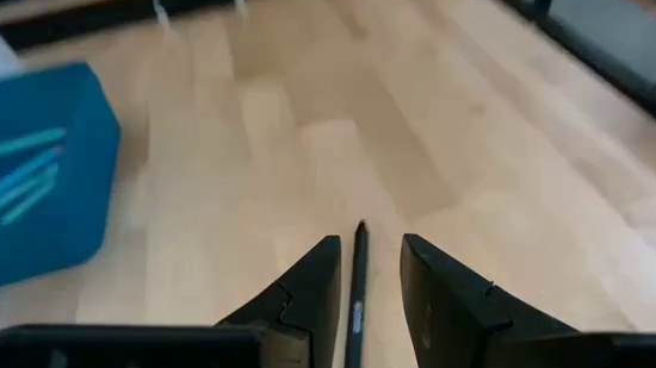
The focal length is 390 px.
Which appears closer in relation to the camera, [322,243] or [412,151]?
[322,243]

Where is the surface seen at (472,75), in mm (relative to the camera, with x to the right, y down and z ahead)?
(144, -108, 379)

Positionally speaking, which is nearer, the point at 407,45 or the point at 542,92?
the point at 542,92

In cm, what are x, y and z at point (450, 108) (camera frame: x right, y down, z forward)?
(11.2, -6.9, 35.1)

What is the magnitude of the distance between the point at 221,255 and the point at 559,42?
39.5cm

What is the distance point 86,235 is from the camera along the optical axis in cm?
28.4

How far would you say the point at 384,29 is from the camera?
45.3 cm

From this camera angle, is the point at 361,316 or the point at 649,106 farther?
the point at 649,106

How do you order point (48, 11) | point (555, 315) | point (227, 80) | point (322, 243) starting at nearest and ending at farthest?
point (322, 243) → point (555, 315) → point (227, 80) → point (48, 11)

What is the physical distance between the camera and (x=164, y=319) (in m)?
0.255

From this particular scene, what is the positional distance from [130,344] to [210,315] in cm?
23.7

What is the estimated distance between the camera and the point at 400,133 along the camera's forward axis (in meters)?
0.338

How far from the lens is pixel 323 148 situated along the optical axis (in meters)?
0.339

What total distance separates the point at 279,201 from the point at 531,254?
18.4 centimetres

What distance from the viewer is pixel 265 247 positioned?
282mm

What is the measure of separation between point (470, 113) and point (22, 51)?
58.6 centimetres

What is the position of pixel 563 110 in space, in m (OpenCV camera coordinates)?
(0.208, -0.065, 0.333)

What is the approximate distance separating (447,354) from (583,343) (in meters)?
0.037

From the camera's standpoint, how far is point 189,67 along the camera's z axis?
453 mm

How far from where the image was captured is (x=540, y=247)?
0.831ft

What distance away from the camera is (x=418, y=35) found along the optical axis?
43.7cm

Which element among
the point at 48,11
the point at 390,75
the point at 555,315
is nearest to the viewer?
the point at 555,315

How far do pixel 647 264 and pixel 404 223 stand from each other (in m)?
0.154
